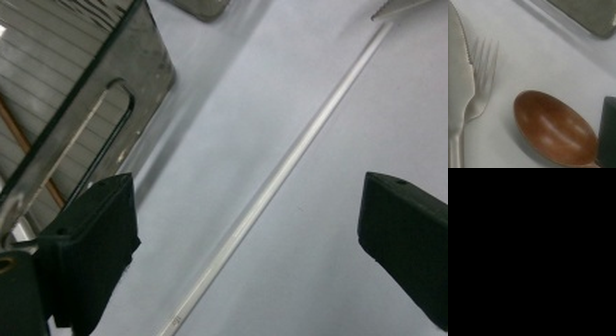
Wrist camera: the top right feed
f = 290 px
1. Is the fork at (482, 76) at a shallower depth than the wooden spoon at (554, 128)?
No
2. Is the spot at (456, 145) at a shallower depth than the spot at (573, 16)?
Yes
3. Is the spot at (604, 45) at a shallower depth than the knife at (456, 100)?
No
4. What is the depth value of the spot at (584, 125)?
205 mm
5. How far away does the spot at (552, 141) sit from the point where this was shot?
195 mm
